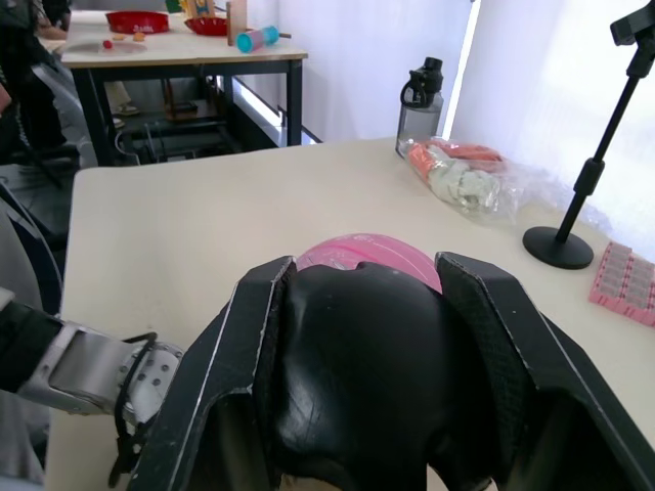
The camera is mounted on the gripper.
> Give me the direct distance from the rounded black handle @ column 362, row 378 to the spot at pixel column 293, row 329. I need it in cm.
about 1.5 cm
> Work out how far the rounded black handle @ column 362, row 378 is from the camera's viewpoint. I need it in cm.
about 6.4 cm
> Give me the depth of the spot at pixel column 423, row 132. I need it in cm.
about 83.9 cm
